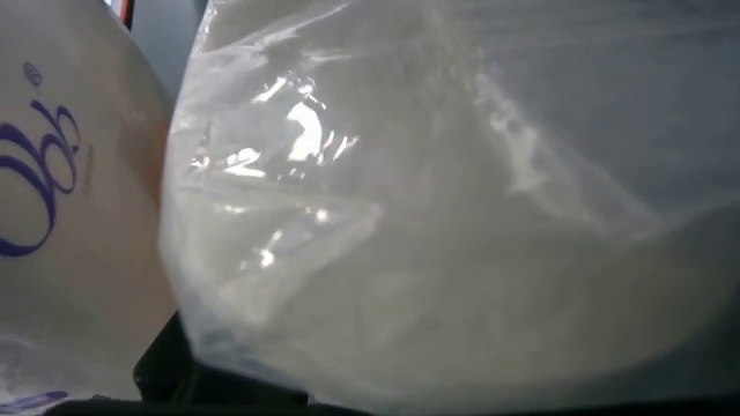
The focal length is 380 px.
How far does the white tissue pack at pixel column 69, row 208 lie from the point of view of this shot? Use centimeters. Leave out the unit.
12.5

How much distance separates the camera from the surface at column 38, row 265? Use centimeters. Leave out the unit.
11.3

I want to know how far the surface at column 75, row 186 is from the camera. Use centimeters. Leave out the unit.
12.8

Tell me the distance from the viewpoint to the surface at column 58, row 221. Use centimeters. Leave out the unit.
12.0

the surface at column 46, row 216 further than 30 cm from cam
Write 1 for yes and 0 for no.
0

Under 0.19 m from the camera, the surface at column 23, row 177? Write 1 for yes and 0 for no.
1

